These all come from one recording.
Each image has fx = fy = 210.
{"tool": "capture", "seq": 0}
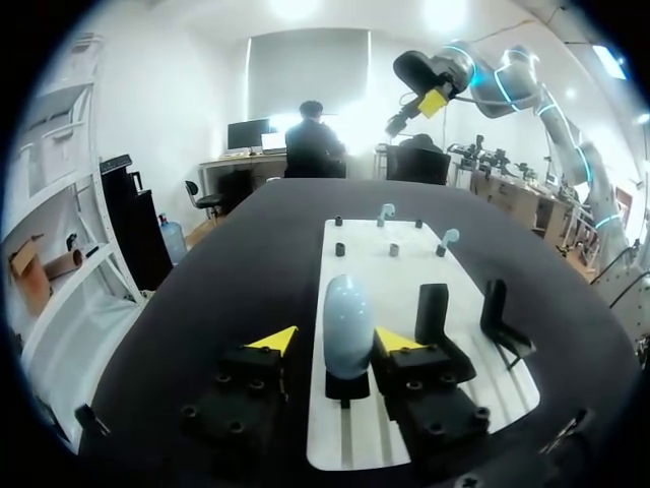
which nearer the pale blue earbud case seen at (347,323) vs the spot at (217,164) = The pale blue earbud case seen at (347,323)
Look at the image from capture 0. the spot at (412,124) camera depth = 231.5 centimeters
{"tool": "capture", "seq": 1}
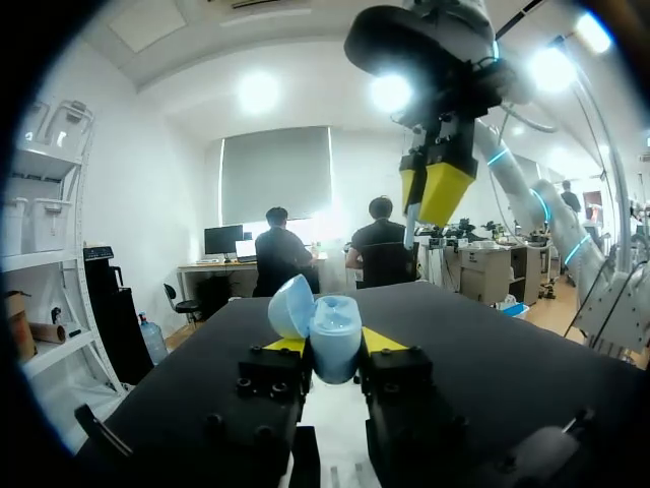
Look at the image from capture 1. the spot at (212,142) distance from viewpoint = 251.7 centimeters
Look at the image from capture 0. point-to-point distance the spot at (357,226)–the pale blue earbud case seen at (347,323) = 22.8 centimeters
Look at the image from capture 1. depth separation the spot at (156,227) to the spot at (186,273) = 43.2 centimeters
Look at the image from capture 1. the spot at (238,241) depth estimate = 219.2 centimeters
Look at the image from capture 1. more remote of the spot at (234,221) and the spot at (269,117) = The spot at (234,221)
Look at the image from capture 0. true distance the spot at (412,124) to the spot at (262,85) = 198.9 centimeters
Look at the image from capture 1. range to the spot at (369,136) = 270.5 centimeters
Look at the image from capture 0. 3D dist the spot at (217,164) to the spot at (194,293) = 223.1 centimeters
